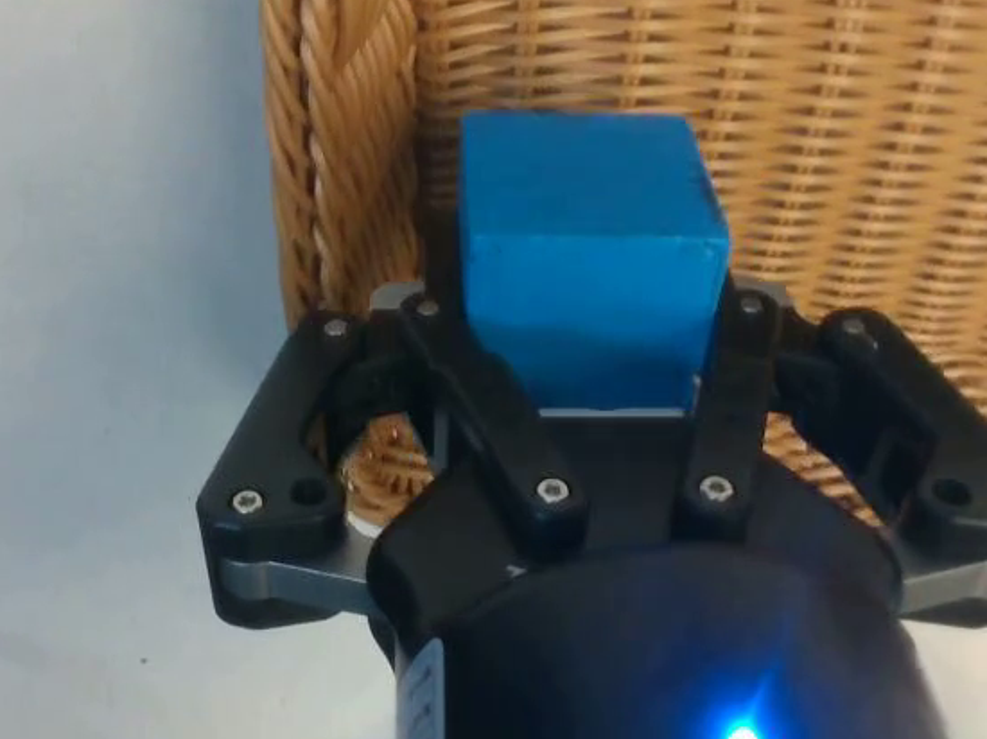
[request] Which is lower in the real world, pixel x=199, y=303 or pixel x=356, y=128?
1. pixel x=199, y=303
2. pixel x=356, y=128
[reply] 1
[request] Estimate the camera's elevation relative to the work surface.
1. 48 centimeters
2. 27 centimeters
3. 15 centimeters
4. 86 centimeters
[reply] 2
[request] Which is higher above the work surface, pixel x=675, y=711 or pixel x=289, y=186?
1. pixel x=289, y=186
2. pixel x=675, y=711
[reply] 2
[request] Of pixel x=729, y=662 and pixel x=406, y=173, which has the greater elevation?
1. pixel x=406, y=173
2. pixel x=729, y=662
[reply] 2
